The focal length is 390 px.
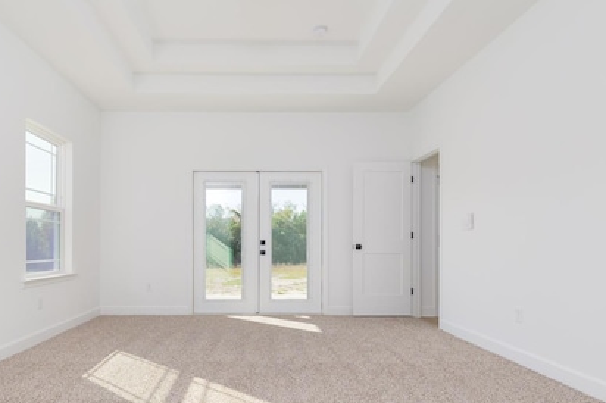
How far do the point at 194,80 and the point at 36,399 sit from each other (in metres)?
3.60

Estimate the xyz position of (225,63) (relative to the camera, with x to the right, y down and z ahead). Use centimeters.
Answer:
(-86, -146, 433)

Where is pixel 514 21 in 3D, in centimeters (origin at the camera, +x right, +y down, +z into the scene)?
(162, -139, 351)

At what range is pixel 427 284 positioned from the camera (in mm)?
5395

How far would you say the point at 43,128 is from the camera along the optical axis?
3.59 metres

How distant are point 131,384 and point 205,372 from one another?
0.51 m

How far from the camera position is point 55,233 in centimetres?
397

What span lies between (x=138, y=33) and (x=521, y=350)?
13.8 ft

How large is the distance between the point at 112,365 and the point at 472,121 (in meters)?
3.87

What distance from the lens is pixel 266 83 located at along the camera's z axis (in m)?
4.70

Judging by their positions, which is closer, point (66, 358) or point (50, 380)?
point (50, 380)

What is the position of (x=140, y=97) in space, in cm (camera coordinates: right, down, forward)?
(-196, -123, 464)

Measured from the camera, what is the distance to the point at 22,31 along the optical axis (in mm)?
3153

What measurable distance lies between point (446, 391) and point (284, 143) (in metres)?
3.68

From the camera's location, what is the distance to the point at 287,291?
5.25 meters

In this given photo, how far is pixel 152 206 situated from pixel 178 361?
2628mm

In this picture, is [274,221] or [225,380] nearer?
[225,380]

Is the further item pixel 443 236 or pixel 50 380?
pixel 443 236

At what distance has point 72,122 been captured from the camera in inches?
165

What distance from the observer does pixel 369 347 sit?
3549mm

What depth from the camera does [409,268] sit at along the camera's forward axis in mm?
5267

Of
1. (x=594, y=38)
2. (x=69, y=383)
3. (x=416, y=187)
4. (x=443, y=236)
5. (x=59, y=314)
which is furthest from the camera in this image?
(x=416, y=187)

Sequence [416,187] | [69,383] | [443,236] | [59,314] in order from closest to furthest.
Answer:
[69,383] → [59,314] → [443,236] → [416,187]
